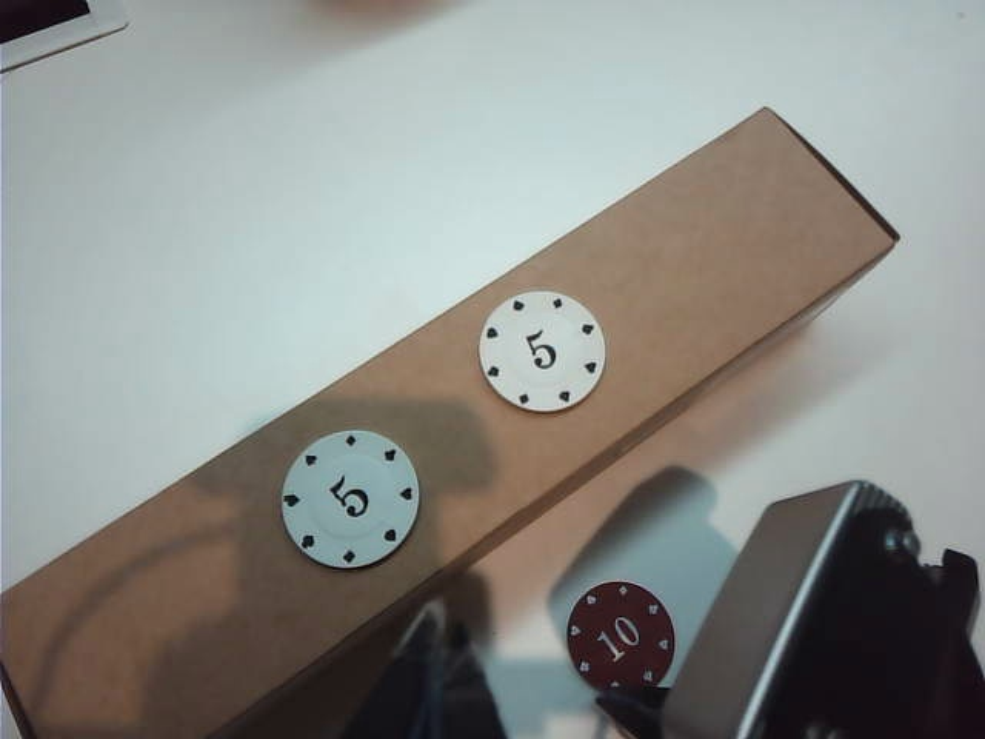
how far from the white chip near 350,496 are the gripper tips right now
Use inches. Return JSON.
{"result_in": 4.3}
